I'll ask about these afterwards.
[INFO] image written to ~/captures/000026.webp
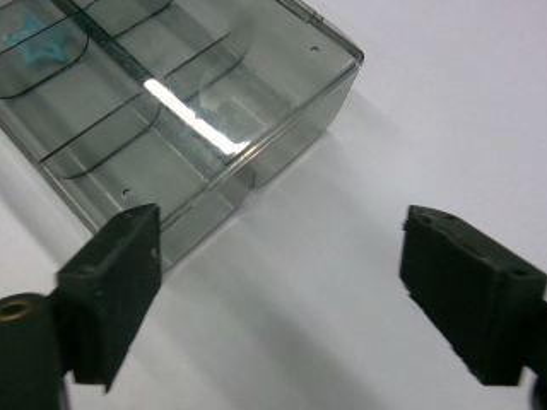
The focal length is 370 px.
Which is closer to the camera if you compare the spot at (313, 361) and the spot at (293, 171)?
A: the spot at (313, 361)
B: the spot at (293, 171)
A: the spot at (313, 361)

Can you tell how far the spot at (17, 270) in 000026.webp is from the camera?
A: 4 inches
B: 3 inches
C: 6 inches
C: 6 inches

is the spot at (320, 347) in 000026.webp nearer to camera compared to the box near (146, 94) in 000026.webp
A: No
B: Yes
B: Yes

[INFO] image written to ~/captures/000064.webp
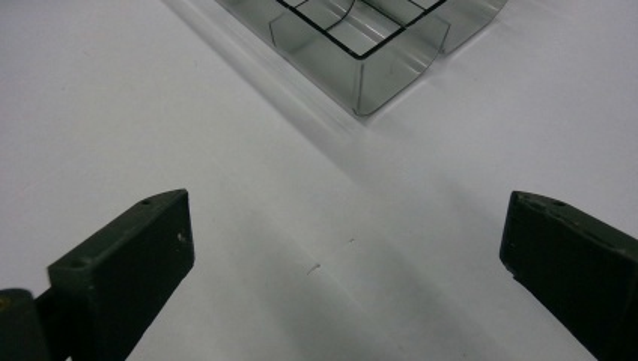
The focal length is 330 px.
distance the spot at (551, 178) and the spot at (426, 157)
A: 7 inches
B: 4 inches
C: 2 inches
C: 2 inches

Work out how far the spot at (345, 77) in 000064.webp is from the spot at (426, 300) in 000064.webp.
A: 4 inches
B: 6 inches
A: 4 inches

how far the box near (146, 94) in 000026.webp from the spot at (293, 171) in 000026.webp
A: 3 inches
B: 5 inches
A: 3 inches

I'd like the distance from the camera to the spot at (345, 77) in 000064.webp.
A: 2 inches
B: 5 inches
B: 5 inches

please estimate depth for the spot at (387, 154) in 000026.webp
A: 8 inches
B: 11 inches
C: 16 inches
A: 8 inches

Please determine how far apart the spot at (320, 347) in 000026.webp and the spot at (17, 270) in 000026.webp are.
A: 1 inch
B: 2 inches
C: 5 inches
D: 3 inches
C: 5 inches

